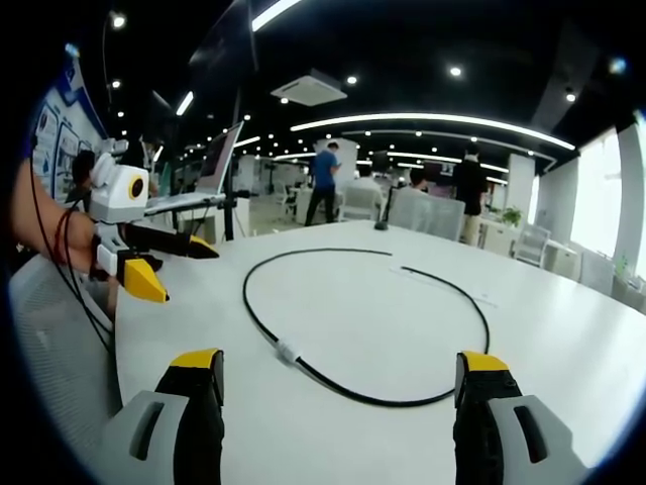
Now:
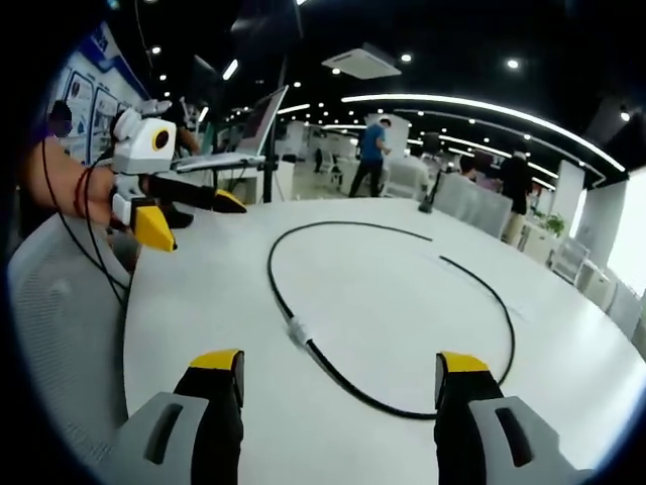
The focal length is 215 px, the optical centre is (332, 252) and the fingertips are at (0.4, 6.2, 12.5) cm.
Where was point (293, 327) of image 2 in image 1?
[280, 349]
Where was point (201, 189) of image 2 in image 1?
[176, 237]
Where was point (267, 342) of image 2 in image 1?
[258, 365]
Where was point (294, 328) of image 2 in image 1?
[281, 350]
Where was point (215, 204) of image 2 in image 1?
[190, 251]
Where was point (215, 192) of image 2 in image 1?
[189, 239]
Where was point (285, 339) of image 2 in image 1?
[274, 360]
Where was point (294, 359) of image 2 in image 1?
[286, 376]
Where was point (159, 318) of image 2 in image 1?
[146, 360]
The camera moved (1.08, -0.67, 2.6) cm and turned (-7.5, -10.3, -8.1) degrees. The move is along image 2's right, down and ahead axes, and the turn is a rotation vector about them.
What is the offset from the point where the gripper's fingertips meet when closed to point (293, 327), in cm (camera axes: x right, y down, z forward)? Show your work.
Same point in image 1: (280, 349)
Lens distortion: too large to triangulate
Depth ≈ 22.4 cm
Right of the camera ≈ -4.4 cm
Down from the camera ≈ 8.4 cm
Offset = (right, down, depth) - fingertips = (-4.4, 8.4, 22.4) - (0.4, 6.2, 12.5) = (-4.8, 2.2, 9.9) cm
Would the fingertips close on that exact spot? no
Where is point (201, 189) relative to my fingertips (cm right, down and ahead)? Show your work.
Same point in image 1: (176, 237)
Lens distortion: too large to triangulate
Depth ≈ 22.9 cm
Right of the camera ≈ -16.8 cm
Down from the camera ≈ -8.0 cm
Offset = (right, down, depth) - fingertips = (-16.8, -8.0, 22.9) - (0.4, 6.2, 12.5) = (-17.2, -14.2, 10.4) cm
Would the fingertips close on that exact spot? no
